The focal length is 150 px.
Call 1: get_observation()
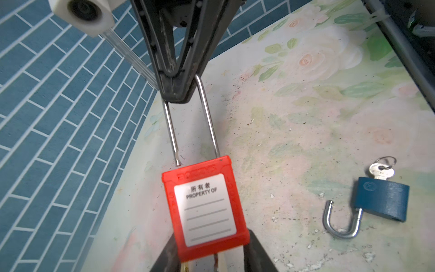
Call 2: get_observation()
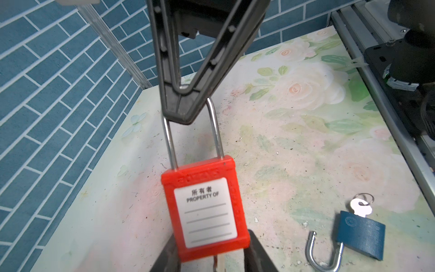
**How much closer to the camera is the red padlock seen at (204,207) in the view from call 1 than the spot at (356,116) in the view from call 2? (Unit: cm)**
17.3

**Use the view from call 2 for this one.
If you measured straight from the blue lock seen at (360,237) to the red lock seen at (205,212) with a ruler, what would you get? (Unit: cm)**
19.7

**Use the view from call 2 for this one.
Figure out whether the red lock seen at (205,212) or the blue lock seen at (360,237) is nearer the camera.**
red lock

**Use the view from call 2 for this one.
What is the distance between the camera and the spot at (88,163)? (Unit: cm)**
51.6

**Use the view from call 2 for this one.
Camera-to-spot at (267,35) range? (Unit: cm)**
50.0

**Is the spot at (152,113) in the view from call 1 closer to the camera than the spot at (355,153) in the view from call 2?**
no

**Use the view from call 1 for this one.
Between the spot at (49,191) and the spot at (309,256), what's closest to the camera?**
spot at (309,256)

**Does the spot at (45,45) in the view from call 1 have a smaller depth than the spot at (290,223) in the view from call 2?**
no

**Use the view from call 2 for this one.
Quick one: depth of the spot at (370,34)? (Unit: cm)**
33.5

